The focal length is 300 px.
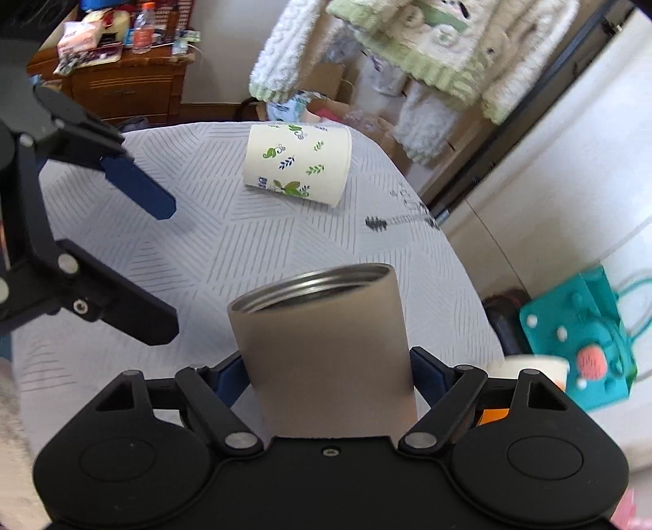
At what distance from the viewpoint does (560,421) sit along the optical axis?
0.050 metres

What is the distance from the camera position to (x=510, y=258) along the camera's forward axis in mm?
721

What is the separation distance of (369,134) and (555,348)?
0.784 meters

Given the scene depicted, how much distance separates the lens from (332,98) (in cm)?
117.4

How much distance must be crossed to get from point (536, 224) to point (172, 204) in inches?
31.14

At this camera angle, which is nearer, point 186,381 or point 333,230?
point 186,381

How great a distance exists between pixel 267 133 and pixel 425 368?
0.200m

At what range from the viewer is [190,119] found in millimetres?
1175

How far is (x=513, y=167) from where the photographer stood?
0.636 meters

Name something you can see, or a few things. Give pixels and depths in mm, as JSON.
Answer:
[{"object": "steel tumbler", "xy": [326, 347], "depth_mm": 92}, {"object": "wooden dresser", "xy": [126, 90], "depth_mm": 638}, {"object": "hanging towels", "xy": [408, 61], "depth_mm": 445}]

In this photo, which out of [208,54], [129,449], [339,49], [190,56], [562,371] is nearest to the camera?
[129,449]

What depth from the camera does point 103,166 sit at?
12.8cm

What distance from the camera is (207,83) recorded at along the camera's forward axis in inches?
41.49

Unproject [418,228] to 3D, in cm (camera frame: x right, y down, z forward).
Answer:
(9.5, -6.0, 30.7)

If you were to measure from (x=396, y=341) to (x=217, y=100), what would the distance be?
149.5 centimetres

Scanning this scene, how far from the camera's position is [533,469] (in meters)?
0.038

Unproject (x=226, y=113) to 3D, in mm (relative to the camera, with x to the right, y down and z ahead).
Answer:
(-499, -835, 1249)

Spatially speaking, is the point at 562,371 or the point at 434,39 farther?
the point at 434,39
